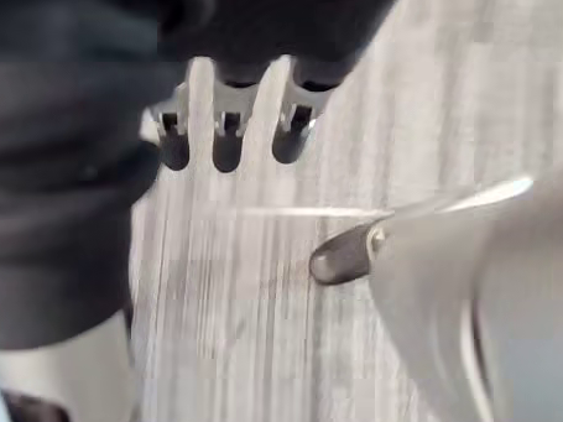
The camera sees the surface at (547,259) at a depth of 15.4 cm.
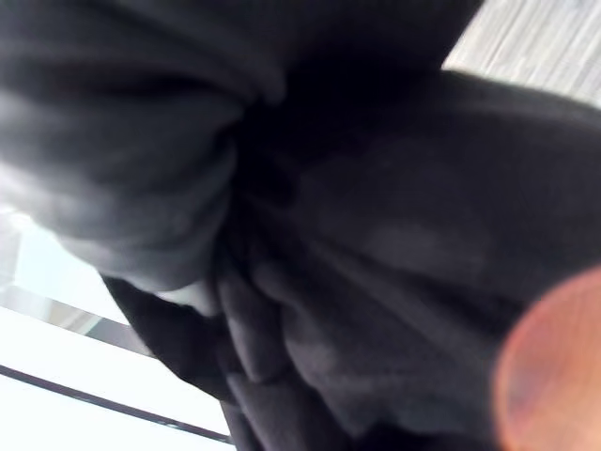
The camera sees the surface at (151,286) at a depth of 7.8 cm.
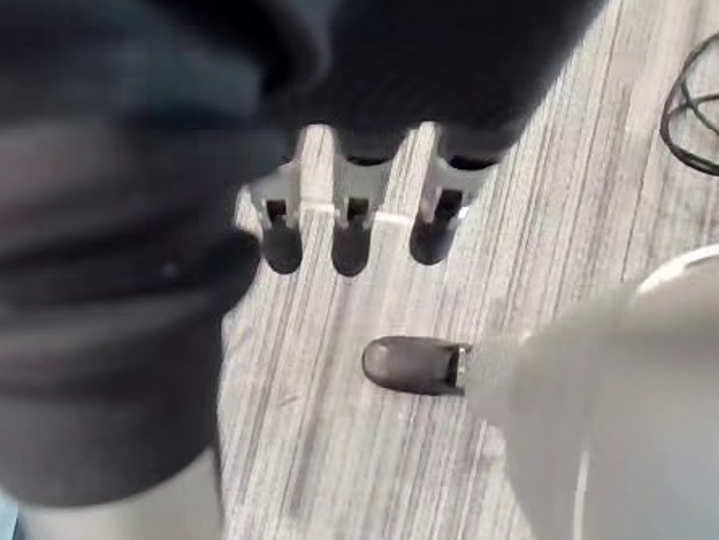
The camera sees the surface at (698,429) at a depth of 10.8 cm.
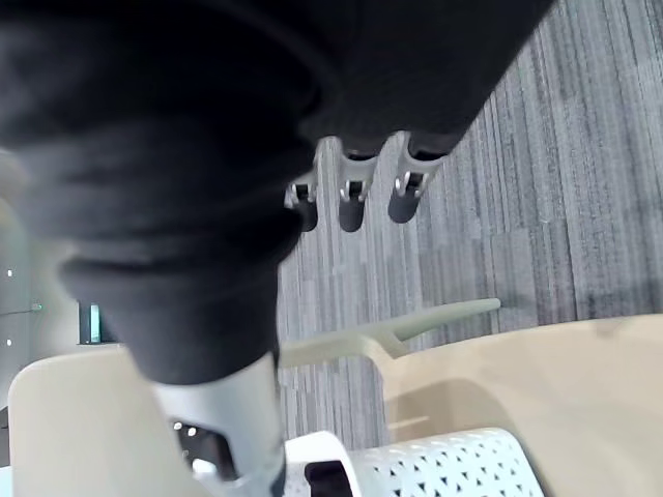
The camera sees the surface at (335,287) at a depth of 109.1 cm.
